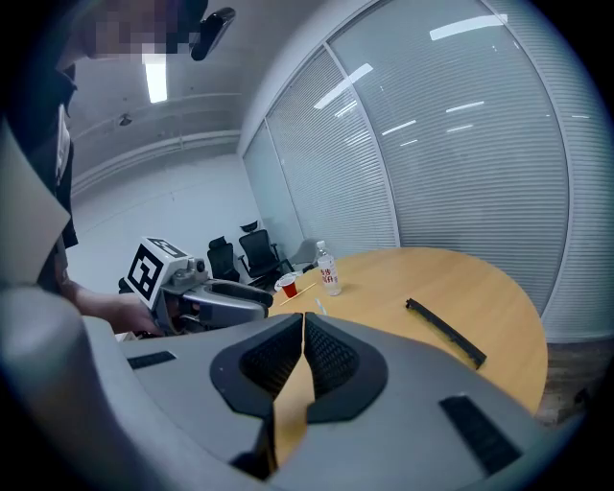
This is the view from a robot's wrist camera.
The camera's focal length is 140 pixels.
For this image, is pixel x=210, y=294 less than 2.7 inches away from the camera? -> no
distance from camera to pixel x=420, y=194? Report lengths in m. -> About 0.685 metres from the camera.
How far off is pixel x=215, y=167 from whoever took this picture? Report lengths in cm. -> Maybe 216.8 centimetres.
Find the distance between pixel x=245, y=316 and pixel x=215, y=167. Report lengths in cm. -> My estimate is 294.8 centimetres.
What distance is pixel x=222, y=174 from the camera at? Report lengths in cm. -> Around 223.9 centimetres.
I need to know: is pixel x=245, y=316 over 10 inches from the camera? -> no
